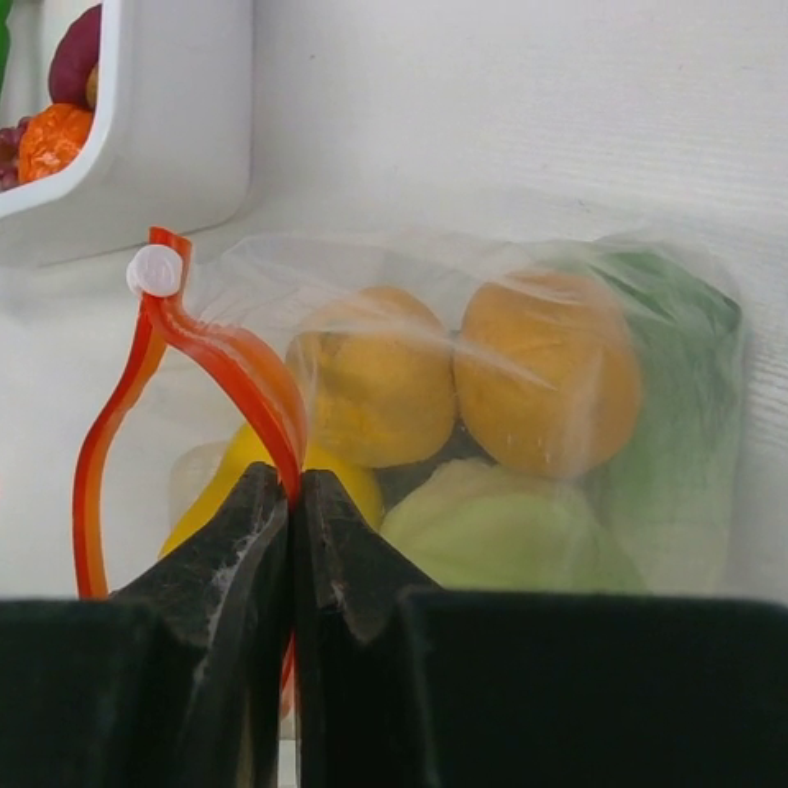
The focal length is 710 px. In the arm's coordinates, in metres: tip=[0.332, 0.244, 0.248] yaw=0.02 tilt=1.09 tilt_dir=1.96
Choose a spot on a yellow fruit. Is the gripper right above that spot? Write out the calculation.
Yellow fruit: pixel (532, 426)
Going straight down, the gripper lands at: (464, 474)
Error right in the image ≈ 0.013 m
Error up in the image ≈ 0.018 m
Image right, in the arm's axes = (cos(yaw), sin(yaw)) = (cos(0.02), sin(0.02)) = (1.000, 0.020)
Image up, in the arm's axes = (-sin(yaw), cos(yaw)) = (-0.020, 1.000)
Move = error right * image right + error up * image up = 0.013 * (1.000, 0.020) + 0.018 * (-0.020, 1.000) = (0.013, 0.018) m
Target = tip + move = (0.332, 0.244) + (0.013, 0.018) = (0.345, 0.262) m
Distance to move = sqrt(0.013^2 + 0.018^2) = 0.022 m
Lined up (within 0.02 m)? 0.022 >= 0.02, so no
